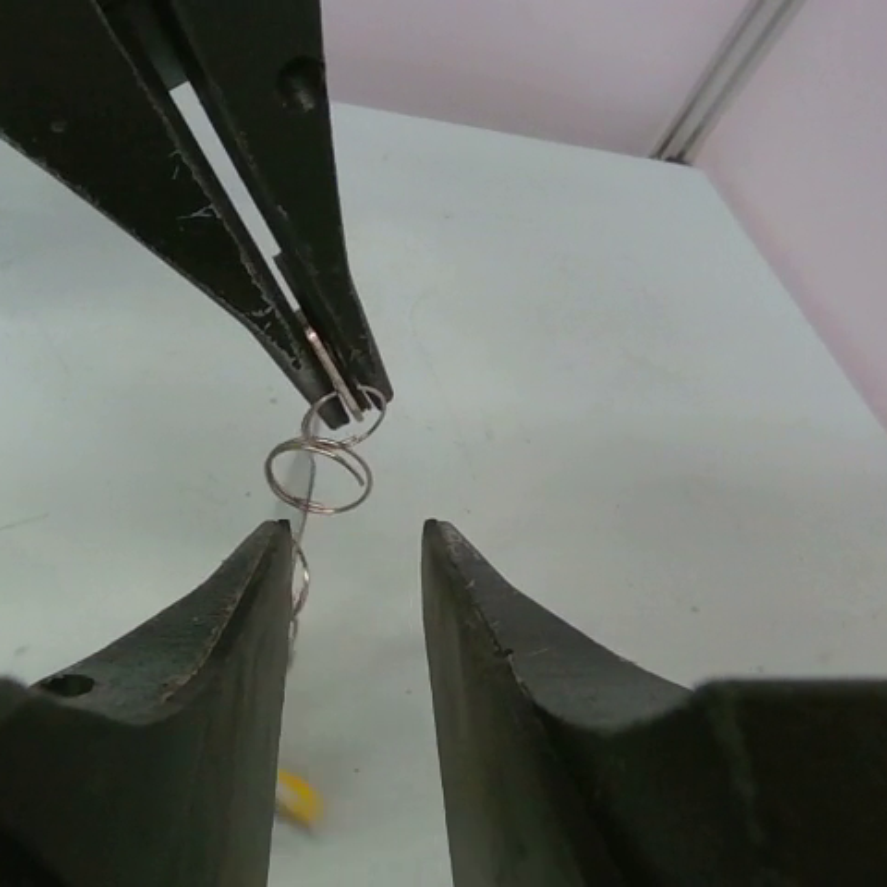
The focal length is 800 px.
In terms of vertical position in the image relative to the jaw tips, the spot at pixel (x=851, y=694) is further down.
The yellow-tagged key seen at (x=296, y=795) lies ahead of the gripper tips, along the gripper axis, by 1.7 cm.
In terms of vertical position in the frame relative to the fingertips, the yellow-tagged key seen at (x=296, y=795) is further down.
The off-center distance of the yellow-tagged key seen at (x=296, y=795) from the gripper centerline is 2.6 cm left.
